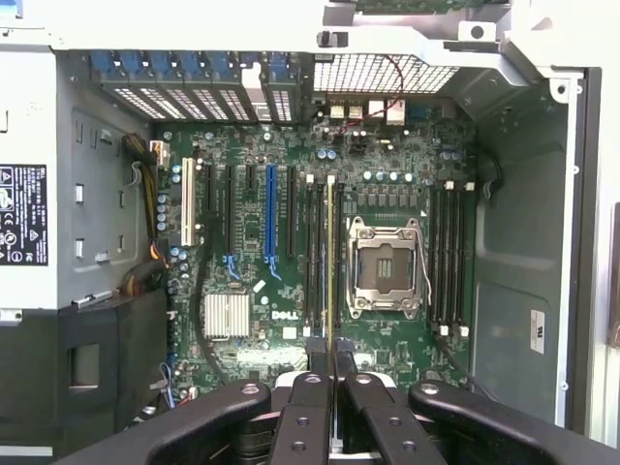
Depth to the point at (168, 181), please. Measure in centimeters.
38.2 centimeters from the camera.
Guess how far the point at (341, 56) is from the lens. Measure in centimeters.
The depth is 28.0 centimeters.
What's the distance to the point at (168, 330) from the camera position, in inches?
Roughly 15.2 inches from the viewpoint.
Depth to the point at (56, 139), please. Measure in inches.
Looks like 9.4 inches.
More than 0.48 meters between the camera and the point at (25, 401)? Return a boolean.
false
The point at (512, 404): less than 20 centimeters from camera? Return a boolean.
false
